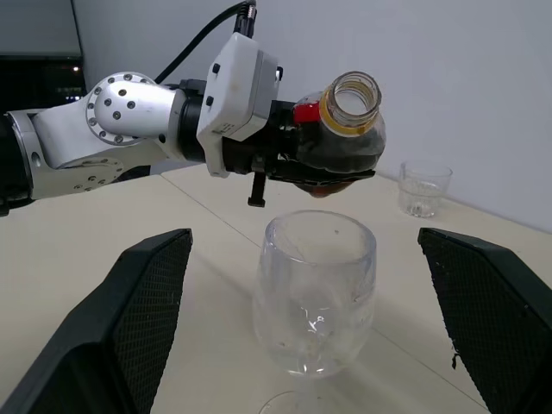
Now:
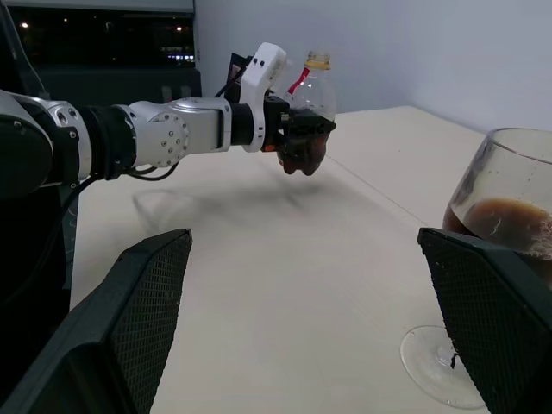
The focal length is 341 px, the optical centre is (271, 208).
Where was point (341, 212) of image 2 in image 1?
[247, 272]
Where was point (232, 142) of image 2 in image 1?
moved
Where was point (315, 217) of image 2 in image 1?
[221, 281]
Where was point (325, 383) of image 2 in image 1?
out of view
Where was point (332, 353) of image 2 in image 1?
out of view
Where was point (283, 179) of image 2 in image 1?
hidden
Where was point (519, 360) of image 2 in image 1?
on the gripper
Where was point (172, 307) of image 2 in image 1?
on the gripper
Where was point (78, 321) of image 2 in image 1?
on the gripper
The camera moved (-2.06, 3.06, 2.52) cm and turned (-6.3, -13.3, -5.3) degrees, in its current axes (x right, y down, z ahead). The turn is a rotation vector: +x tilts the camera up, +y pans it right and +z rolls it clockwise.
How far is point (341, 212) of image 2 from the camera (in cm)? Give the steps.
Match in image 1: (247, 272)
Lens distortion: small
Corrected for the turn = (247, 272) rotated by (6.3, 13.3, 5.3) degrees = (322, 235)
Disparity in y = 235 - 212 = 23 px
Pixels from centre = 235 - 208 = 27 px
Depth = (focal length × move down - pixels from centre × move ahead) / disparity = (341 × 3.06 - 27 × 2.52) / 23 = (1043.46 - 68.04) / 23 = 975.42 / 23 = 42.4 cm
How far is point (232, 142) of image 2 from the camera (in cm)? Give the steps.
Match in image 1: it moved, so can't triangulate
Depth by eye ≈ 38.6 cm
